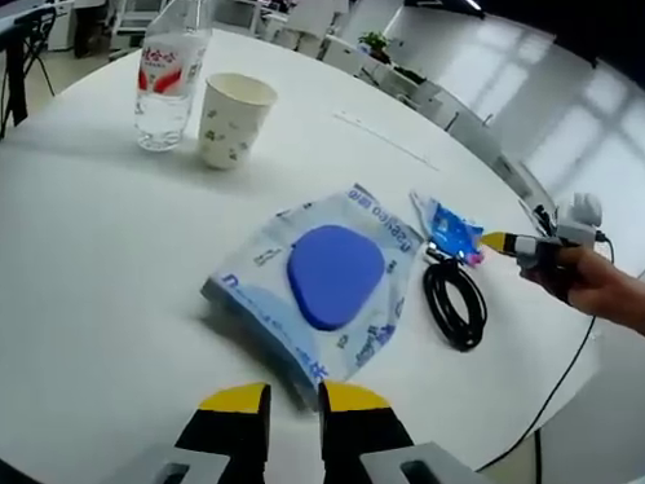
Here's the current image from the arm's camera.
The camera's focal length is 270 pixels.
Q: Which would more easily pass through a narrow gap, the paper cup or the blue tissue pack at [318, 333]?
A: the paper cup
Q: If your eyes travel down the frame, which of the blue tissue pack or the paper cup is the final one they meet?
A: the blue tissue pack
